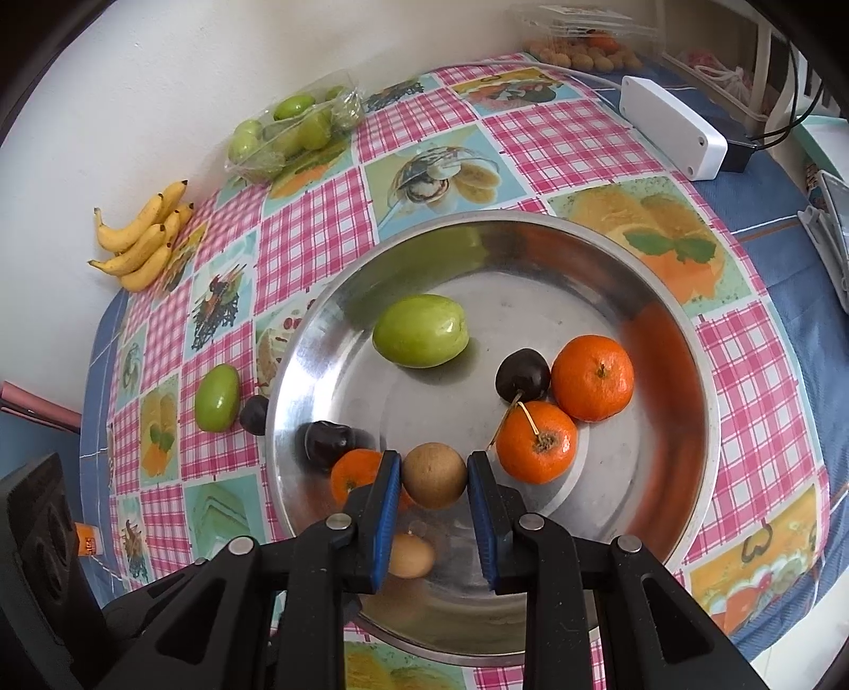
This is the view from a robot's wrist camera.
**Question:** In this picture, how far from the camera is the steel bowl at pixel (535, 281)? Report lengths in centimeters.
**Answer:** ~17.8 centimeters

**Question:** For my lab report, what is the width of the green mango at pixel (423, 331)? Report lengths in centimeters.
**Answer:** ~5.2 centimeters

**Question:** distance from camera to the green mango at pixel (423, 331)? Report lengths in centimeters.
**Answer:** ~15.9 centimeters

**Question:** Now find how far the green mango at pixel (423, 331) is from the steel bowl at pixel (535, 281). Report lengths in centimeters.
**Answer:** ~7.5 centimeters

